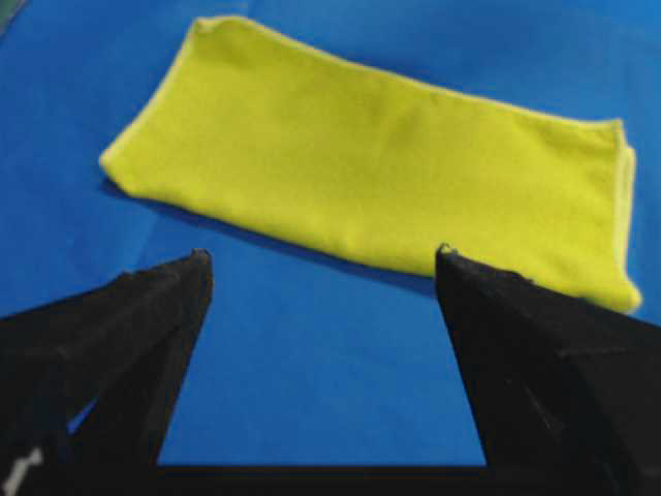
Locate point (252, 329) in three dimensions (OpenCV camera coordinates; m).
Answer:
(-0.034, 0.044, 0.338)

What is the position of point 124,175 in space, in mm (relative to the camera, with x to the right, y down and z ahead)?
(-111, -39, 375)

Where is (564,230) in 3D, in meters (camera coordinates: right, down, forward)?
(0.133, -0.007, 0.356)

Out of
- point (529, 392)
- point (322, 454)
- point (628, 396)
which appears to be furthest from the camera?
point (322, 454)

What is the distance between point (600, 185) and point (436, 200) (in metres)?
0.099

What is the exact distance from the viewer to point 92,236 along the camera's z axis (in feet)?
1.206

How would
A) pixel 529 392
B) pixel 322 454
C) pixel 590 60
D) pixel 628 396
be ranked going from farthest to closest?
pixel 590 60 > pixel 322 454 > pixel 529 392 > pixel 628 396

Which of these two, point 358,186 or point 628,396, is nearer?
point 628,396

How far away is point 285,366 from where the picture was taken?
326mm

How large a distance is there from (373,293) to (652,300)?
147 mm

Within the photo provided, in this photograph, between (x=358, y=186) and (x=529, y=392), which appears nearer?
(x=529, y=392)

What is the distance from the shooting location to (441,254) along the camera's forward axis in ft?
0.523

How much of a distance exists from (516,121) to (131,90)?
9.53 inches

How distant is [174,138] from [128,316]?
0.969ft

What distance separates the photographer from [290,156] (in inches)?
15.27

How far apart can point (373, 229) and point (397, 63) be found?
0.143 metres

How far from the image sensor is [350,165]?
1.258 feet

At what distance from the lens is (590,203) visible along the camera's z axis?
371mm

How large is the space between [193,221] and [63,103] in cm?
12.0

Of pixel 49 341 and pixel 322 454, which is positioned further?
pixel 322 454

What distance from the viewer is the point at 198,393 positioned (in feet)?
1.036

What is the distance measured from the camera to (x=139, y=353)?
11.8 centimetres

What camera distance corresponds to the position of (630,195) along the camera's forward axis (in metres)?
0.379
